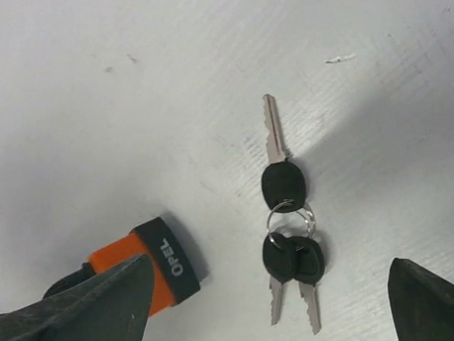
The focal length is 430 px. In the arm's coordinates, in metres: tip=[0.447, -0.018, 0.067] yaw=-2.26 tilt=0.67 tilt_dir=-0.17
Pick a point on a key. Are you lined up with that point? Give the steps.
Key: at (277, 252)
Where the gripper would land if it went straight down: (319, 213)
Error right in the image ≈ -0.019 m
Error up in the image ≈ -0.019 m
Image right, in the arm's axes = (cos(yaw), sin(yaw)) = (cos(-2.26), sin(-2.26)) = (-0.636, -0.772)
Image up, in the arm's axes = (-sin(yaw), cos(yaw)) = (0.772, -0.636)
Move = error right × image right + error up × image up = -0.019 × (-0.636, -0.772) + (-0.019) × (0.772, -0.636) = (-0.003, 0.027) m
Target = tip + move = (0.447, -0.018) + (-0.003, 0.027) = (0.444, 0.009) m
Length of the move = √((-0.003)² + 0.027²) = 0.027 m
Lined up (within 0.02 m)? 0.027 ≥ 0.02, so no
